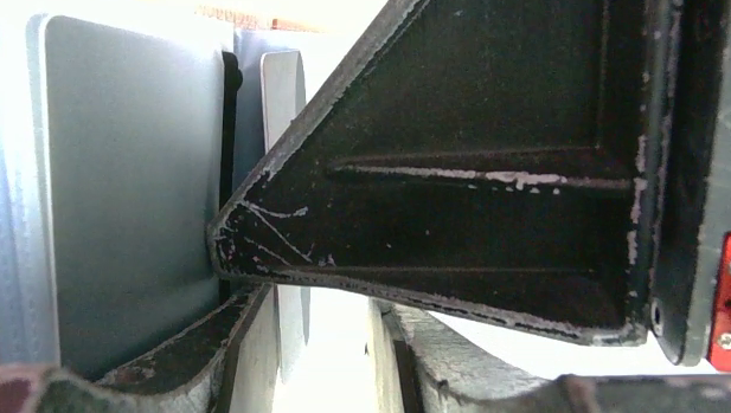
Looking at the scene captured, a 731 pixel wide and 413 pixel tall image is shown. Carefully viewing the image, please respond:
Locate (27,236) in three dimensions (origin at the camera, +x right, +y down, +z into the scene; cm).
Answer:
(-4.5, 0.4, 6.5)

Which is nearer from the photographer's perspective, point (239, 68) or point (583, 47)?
point (583, 47)

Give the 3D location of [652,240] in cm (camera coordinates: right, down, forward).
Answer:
(3.8, 0.5, 7.1)

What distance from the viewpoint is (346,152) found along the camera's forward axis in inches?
3.60

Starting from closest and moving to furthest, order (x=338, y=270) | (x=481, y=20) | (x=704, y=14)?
1. (x=704, y=14)
2. (x=481, y=20)
3. (x=338, y=270)

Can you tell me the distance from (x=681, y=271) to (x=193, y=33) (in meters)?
0.088

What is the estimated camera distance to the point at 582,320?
0.078m

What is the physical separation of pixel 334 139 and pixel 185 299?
0.045 metres

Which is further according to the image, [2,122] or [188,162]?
[188,162]

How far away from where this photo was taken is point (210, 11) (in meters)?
0.109

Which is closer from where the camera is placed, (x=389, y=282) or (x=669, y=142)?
(x=669, y=142)

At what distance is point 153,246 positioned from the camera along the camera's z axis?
0.293 ft

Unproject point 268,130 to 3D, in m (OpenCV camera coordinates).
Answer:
(-0.023, -0.018, 0.120)

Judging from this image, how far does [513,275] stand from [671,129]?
1.34 inches

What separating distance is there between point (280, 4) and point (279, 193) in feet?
0.221

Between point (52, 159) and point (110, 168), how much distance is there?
11mm

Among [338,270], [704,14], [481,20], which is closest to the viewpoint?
[704,14]

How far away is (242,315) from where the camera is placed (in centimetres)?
10.2

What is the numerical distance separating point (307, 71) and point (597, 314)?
0.098 meters

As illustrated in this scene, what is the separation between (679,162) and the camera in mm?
65

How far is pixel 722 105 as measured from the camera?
57 mm

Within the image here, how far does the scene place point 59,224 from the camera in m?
0.068

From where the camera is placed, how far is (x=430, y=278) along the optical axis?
9.4 cm
